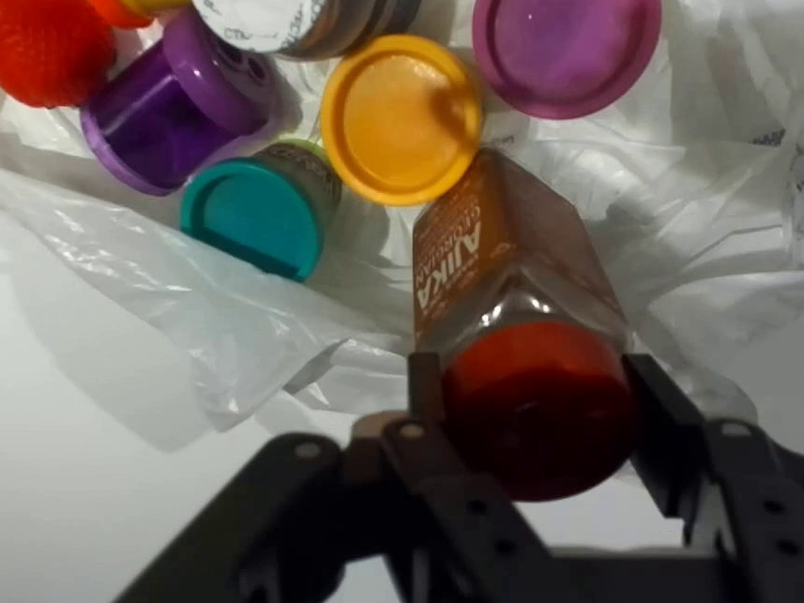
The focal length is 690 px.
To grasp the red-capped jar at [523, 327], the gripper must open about 51 mm.
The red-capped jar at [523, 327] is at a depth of 153 mm.
